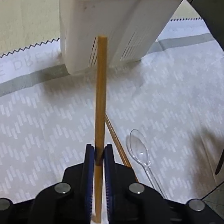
What depth would a depth sensor at the camera report for the spot at (x=23, y=35)? -> 29.6 centimetres
The wooden chopstick at (x=101, y=92) — depth? -> 13.1 centimetres
What distance is the white patterned cloth at (x=5, y=136) from the camera at? -> 24.2 centimetres
I want to know how far the spot at (x=76, y=92) is from the camera. -> 28.6 centimetres
If I'm looking through this camera, how far away is the white utensil holder at (x=115, y=29)? -> 21.0 centimetres
Estimate depth: the spot at (x=74, y=218). -> 6.8 centimetres
How much distance separates the camera from the spot at (x=155, y=183)? -> 27.0 centimetres
Estimate the true distance between the white utensil holder at (x=115, y=29) and the white patterned cloth at (x=5, y=136). -> 20.5 centimetres
